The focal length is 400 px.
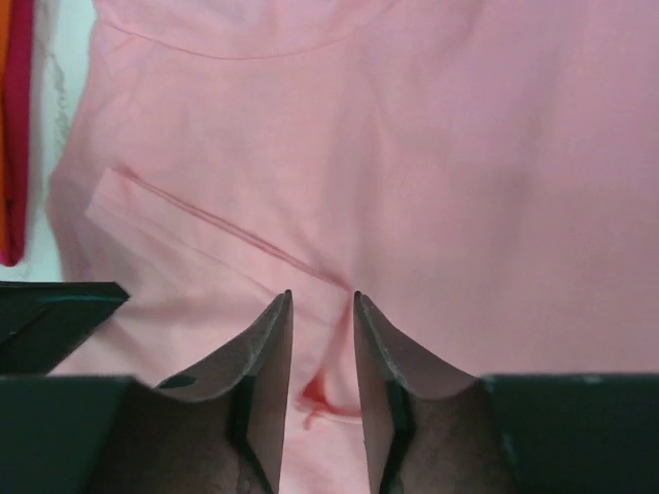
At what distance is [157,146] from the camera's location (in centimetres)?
23.7

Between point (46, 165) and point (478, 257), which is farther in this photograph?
point (46, 165)

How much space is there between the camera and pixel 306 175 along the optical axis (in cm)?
19.5

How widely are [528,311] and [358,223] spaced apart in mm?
79

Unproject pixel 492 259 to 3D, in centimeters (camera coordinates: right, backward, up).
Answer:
(6.6, -16.1, -0.5)

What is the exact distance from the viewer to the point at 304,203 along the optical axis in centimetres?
19.7

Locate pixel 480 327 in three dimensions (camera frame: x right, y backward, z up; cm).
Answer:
(6.3, -16.5, -3.3)

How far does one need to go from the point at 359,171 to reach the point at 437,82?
49 mm

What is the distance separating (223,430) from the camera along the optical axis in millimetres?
51

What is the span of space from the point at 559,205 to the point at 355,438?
138mm

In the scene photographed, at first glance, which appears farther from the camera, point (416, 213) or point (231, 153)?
point (231, 153)

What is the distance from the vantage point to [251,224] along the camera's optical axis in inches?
8.32

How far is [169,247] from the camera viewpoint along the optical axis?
23.8 cm

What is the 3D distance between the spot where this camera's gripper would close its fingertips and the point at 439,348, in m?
0.060

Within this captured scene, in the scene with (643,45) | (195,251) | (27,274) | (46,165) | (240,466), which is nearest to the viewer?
(240,466)

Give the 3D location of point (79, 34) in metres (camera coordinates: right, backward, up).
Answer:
(-0.162, -0.260, 0.139)

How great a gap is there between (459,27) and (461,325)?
0.121 m

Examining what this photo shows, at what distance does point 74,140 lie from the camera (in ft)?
0.888

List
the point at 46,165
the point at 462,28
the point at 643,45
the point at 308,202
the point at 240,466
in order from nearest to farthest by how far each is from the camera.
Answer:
the point at 240,466 → the point at 643,45 → the point at 462,28 → the point at 308,202 → the point at 46,165

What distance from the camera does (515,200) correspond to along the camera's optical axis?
0.156m

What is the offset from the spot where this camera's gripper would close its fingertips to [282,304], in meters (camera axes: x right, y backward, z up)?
(-0.013, 0.016, 0.002)

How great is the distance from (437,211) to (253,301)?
0.347ft

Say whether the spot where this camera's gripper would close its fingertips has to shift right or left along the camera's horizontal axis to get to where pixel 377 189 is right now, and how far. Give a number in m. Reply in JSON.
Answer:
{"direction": "right", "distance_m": 0.024}

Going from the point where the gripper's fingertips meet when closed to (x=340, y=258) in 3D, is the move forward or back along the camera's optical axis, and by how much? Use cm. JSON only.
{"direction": "forward", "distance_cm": 4.1}

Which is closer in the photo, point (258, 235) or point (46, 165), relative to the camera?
point (258, 235)

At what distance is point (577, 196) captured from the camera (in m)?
0.146

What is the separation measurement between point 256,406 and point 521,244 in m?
0.126
